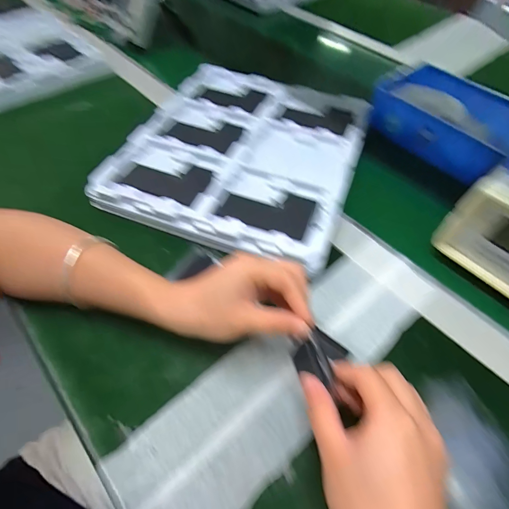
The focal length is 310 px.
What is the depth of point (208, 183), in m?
0.42
